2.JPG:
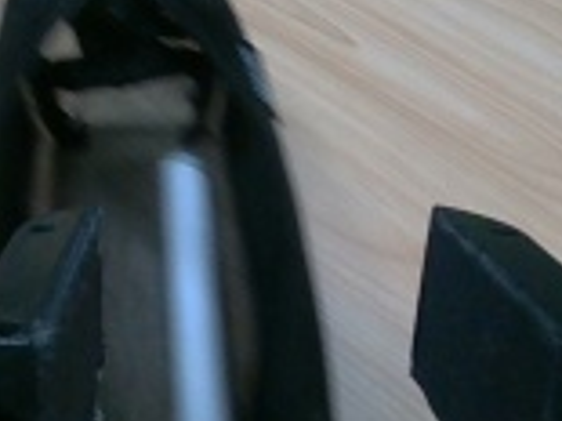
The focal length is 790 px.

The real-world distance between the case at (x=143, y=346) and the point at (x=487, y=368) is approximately 15 centimeters.
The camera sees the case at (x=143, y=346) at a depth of 22 centimeters.
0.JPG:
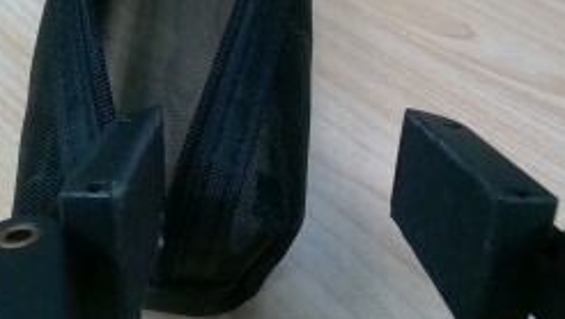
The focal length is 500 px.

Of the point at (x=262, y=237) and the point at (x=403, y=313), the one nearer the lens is the point at (x=262, y=237).
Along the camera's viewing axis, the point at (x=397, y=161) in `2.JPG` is 27 centimeters out.
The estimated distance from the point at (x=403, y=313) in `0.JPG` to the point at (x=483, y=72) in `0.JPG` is 11 centimeters.
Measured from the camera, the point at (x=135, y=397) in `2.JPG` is 21 centimeters away.
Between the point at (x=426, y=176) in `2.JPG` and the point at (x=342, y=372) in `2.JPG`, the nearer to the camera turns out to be the point at (x=342, y=372) in `2.JPG`.
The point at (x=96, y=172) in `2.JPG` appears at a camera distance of 25 centimeters.
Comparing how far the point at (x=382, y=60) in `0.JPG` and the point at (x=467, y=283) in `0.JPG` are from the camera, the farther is the point at (x=382, y=60) in `0.JPG`.
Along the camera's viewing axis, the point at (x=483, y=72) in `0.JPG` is 22 centimeters out.
